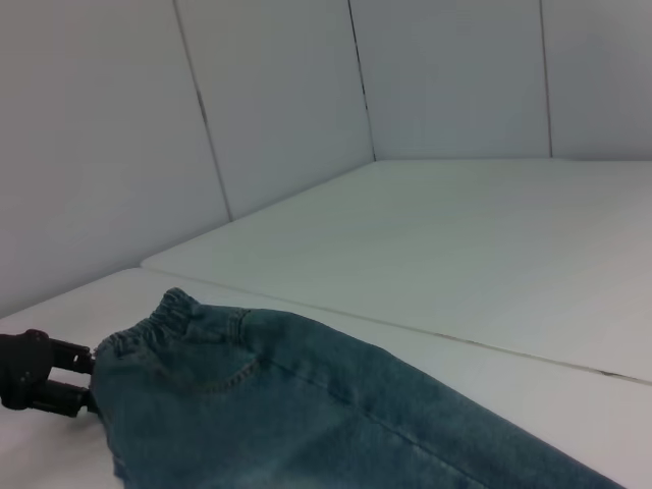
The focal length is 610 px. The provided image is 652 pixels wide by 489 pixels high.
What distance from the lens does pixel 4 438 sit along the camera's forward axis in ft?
1.671

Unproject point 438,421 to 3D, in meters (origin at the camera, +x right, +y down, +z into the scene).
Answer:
(0.065, 0.108, 0.382)

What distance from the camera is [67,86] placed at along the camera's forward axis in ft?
2.668

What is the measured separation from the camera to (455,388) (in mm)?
453

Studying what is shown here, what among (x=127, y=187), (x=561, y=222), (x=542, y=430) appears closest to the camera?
(x=542, y=430)

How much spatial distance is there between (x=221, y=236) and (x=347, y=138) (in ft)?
1.198

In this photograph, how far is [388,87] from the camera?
116.1 centimetres

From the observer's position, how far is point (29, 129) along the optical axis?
0.789 m

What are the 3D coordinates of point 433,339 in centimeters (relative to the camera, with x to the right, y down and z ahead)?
(8.6, 8.0, 52.8)

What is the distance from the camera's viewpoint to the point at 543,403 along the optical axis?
415 millimetres

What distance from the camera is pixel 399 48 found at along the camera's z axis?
1.113m

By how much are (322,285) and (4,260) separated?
0.422m

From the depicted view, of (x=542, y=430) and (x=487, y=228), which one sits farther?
(x=487, y=228)

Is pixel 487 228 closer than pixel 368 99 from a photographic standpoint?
Yes

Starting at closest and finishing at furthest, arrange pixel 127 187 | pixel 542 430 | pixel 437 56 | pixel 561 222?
pixel 542 430, pixel 561 222, pixel 127 187, pixel 437 56

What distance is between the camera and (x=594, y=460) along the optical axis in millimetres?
356

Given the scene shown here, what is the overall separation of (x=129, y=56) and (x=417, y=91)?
0.507 meters

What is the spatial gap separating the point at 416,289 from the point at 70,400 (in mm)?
334

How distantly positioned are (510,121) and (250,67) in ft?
1.437

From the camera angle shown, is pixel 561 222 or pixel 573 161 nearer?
pixel 561 222

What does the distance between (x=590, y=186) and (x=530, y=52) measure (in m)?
0.249

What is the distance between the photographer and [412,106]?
45.10 inches

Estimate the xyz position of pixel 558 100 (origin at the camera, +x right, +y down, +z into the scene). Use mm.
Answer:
(348, -224, 958)
